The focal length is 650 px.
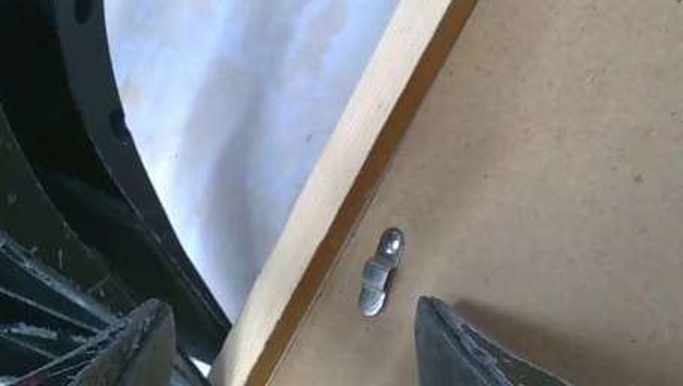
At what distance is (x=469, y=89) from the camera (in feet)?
0.519

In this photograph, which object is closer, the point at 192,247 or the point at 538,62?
the point at 538,62

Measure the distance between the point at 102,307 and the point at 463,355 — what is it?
94 millimetres

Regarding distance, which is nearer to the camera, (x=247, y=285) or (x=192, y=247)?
(x=247, y=285)

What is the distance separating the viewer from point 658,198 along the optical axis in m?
0.127

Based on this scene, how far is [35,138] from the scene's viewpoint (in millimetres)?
164

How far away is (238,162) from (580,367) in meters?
0.135

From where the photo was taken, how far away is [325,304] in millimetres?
175

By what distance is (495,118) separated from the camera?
6.02 inches

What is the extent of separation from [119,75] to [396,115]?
0.594 ft

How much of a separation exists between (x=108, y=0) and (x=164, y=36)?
6.4 centimetres

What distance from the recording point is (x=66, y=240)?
5.95 inches

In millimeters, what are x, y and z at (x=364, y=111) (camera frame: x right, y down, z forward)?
(6, -21, 166)

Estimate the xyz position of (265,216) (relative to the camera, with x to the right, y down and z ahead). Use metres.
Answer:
(-0.025, 0.008, 0.213)

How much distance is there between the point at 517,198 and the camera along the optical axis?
0.146 m

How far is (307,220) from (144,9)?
0.167 m

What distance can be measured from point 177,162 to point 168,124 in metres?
0.019

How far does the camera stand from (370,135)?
16.3cm

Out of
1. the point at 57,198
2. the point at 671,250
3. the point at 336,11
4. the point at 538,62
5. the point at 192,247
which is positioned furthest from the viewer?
the point at 192,247

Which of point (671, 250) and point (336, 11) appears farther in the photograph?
point (336, 11)

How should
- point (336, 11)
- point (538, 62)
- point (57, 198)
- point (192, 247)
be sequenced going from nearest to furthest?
point (538, 62)
point (57, 198)
point (336, 11)
point (192, 247)

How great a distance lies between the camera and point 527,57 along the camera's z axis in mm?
150

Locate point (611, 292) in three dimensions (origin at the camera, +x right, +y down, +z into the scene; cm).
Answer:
(5.3, 2.0, 13.0)
